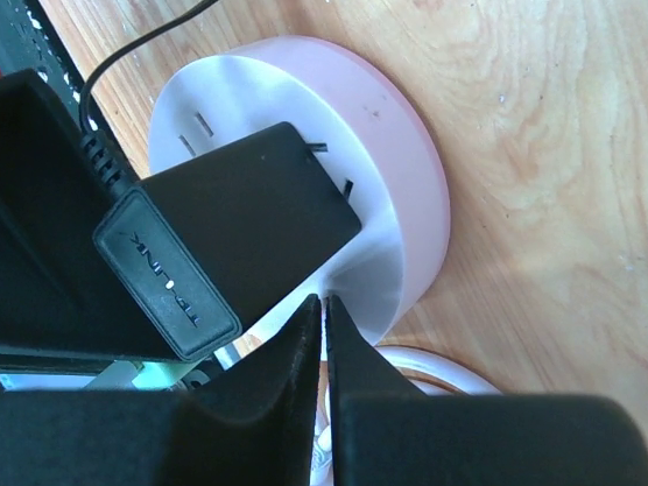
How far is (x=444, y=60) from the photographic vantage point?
0.416 feet

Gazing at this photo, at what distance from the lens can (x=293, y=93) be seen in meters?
0.12

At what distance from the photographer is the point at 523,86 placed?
11.8 cm

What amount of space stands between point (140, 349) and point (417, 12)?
108 millimetres

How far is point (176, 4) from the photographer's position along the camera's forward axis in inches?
6.88

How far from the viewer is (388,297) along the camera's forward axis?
13.5 centimetres

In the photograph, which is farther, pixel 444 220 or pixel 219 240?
pixel 444 220

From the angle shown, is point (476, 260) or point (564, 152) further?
point (476, 260)

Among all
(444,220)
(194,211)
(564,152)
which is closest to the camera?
(194,211)

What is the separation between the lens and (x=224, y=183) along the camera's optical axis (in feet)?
0.34

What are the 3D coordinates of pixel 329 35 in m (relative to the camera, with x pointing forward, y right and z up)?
(0.144, 0.002, 0.060)

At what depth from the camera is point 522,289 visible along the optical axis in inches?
5.62

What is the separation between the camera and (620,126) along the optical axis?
10.9 centimetres

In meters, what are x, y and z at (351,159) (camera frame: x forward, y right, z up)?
(0.121, 0.007, 0.020)

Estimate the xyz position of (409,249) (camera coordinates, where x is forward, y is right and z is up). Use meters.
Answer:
(0.128, 0.022, -0.002)

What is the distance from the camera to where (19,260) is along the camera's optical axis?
0.11 meters

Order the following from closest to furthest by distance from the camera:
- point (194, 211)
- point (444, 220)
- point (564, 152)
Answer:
point (194, 211), point (564, 152), point (444, 220)

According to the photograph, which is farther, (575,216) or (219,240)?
(575,216)

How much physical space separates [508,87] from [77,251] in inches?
4.36

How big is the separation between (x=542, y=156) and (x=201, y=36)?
121 mm

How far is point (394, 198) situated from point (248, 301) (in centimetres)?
4.5

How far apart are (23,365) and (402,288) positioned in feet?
0.33
